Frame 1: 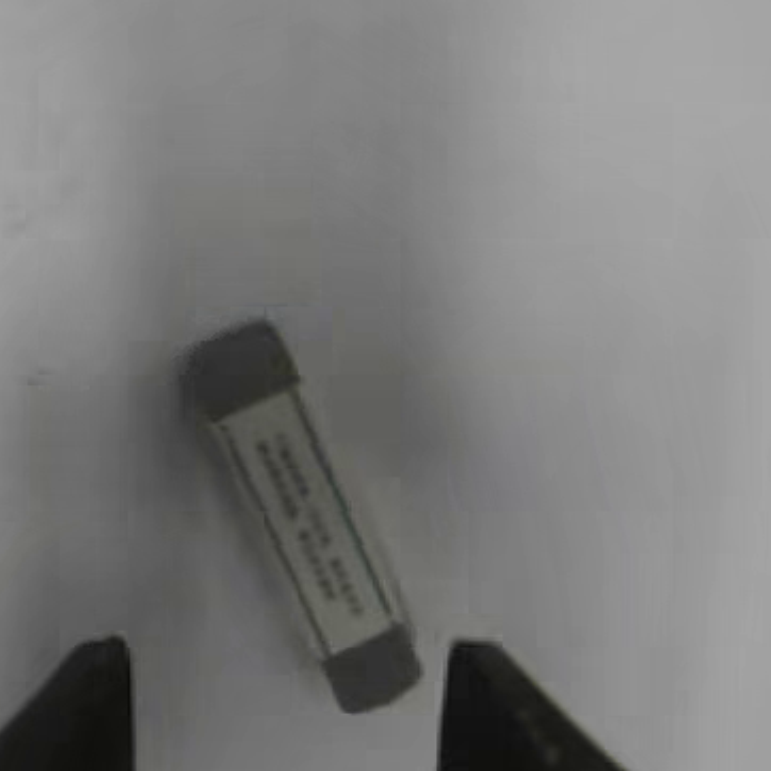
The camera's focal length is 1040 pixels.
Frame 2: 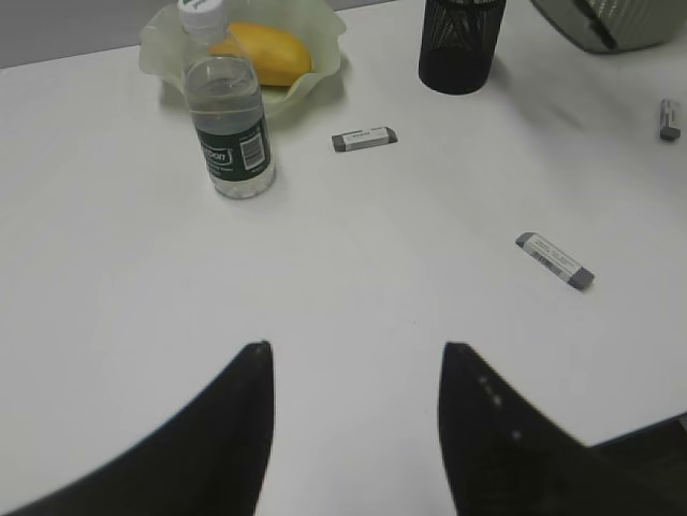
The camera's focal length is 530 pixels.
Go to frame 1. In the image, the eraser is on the left.
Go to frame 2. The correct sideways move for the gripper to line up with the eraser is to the right.
